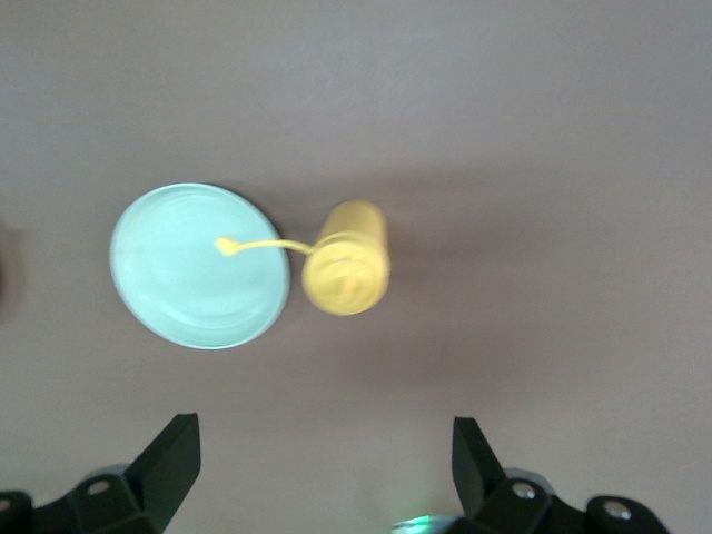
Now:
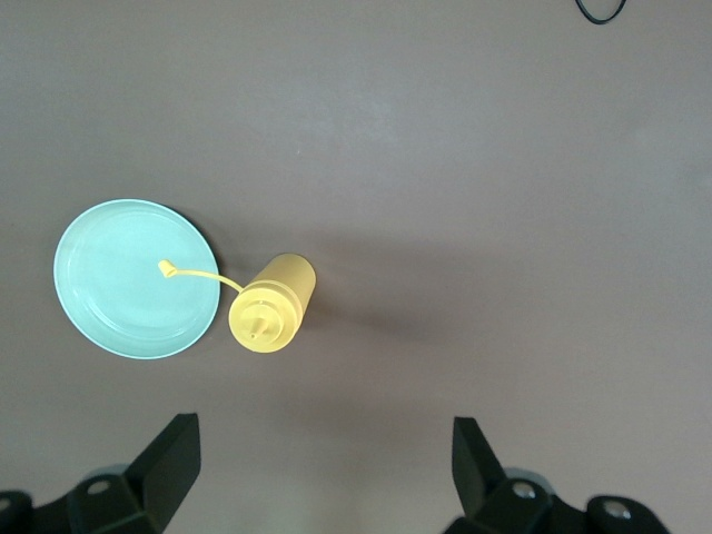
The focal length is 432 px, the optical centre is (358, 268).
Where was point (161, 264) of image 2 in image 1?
[220, 242]
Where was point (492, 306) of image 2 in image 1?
[589, 203]
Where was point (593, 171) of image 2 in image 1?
[698, 0]
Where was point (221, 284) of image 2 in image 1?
[286, 250]
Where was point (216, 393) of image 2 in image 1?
[308, 364]
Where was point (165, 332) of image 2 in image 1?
[240, 315]
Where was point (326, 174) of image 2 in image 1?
[367, 99]
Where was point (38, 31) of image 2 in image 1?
[19, 26]
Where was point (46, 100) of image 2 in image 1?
[52, 103]
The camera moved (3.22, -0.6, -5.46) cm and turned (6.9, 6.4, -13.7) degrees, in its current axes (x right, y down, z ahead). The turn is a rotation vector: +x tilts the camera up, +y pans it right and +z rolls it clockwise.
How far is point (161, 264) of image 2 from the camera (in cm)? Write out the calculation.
Match in image 1: (220, 242)
Lens distortion: small
Corrected for the turn = (220, 242) rotated by (-6.9, -6.4, 13.7) degrees = (170, 255)
Parallax in x = 170 - 161 = 9 px, too small to triangulate
Estimated depth: about 40.7 cm
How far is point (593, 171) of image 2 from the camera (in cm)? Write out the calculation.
Match in image 1: (698, 0)
Lens distortion: small
Corrected for the turn = (698, 0) rotated by (-6.9, -6.4, 13.7) degrees = (652, 154)
Parallax in x = 652 - 593 = 59 px
Pixels from centre = 652 - 358 = 294 px
Depth = (focal length * move right - pixels from centre * move ahead) / parallax = (432 * 3.22 - 294 * (-5.46)) / 59 = (1391.04 - (-1605.24)) / 59 = 2996.28 / 59 = 50.8 cm
